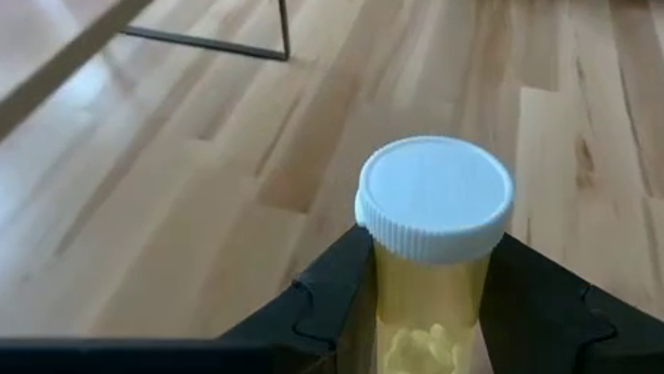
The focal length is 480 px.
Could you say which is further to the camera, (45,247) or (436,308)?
(45,247)

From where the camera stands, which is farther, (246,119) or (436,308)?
(246,119)

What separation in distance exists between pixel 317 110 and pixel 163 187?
0.416ft

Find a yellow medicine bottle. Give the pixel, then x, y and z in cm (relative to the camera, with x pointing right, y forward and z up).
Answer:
[428,293], at (1.8, 8.9, -2.0)

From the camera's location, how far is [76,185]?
34.8 centimetres

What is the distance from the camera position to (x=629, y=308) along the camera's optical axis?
0.07m

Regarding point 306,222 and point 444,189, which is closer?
point 444,189

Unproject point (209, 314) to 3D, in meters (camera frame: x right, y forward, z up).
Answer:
(-0.068, 0.283, -0.071)

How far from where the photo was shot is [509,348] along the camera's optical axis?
8.1 centimetres

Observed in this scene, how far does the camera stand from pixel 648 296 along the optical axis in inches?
10.54

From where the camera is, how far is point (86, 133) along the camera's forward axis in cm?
38.0

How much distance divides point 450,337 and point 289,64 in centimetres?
35.9

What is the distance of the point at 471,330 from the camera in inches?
3.94

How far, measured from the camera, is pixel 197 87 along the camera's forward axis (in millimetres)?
409

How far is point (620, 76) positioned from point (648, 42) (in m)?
0.07

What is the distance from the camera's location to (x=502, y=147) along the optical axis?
0.35 meters

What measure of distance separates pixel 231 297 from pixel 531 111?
265 mm

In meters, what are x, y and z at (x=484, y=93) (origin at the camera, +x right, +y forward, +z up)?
(0.128, 0.387, 0.078)
